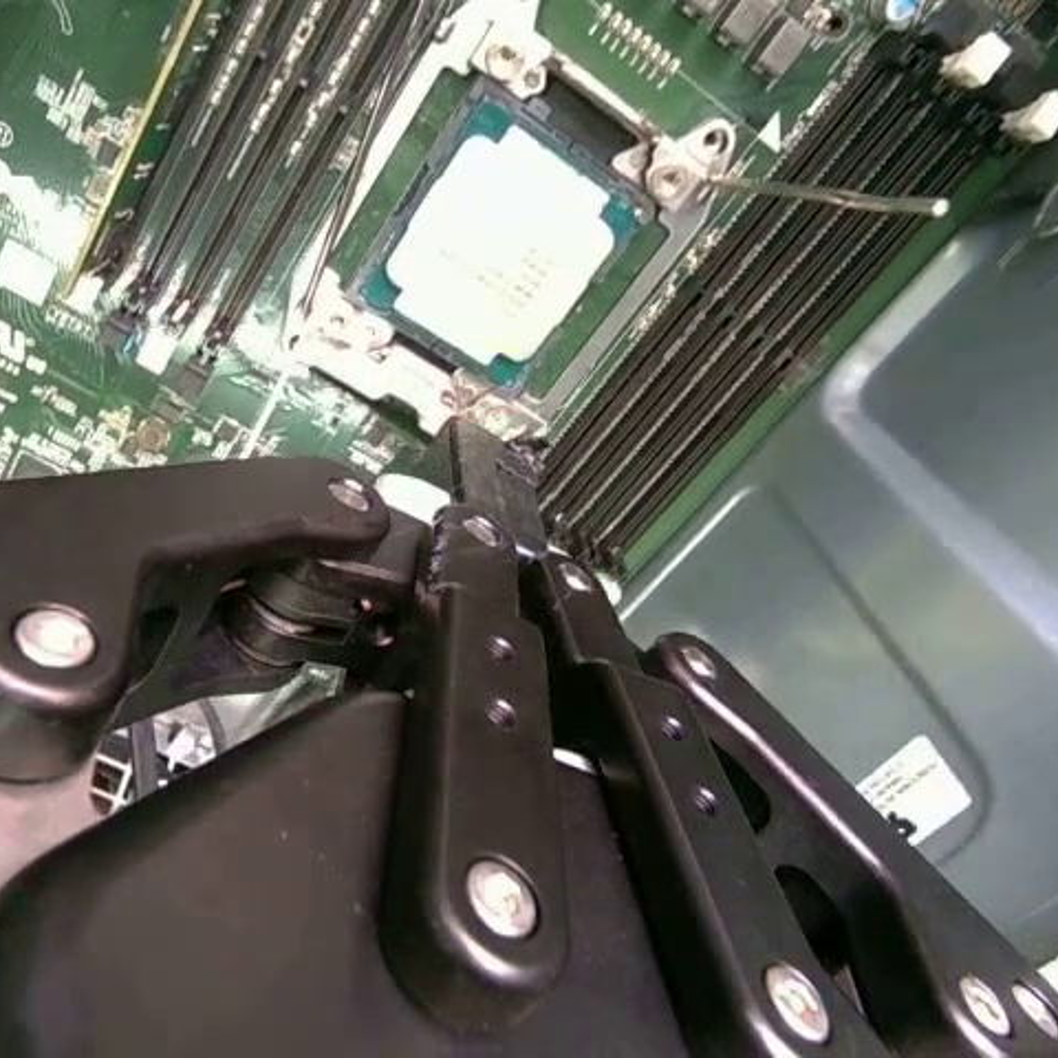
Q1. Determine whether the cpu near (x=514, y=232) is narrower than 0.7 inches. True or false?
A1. False

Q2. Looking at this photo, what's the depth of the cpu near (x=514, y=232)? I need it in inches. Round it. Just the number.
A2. 8

